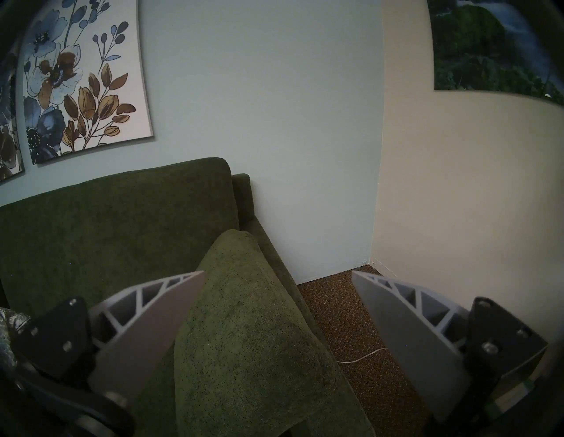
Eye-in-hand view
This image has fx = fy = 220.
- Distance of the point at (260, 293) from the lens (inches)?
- approximately 14.0 inches
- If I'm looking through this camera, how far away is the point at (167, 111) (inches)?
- approximately 33.9 inches
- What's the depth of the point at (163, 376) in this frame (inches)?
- approximately 16.9 inches
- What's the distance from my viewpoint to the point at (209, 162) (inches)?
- approximately 27.7 inches
